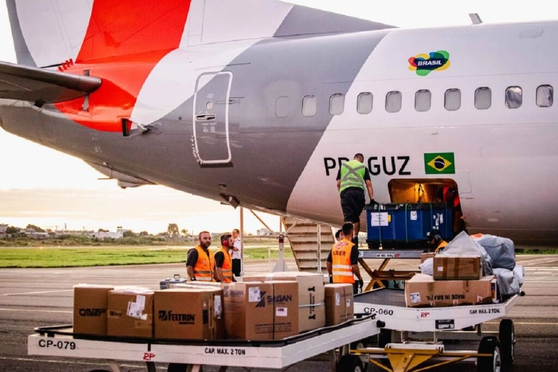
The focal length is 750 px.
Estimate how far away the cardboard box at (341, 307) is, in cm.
634.4
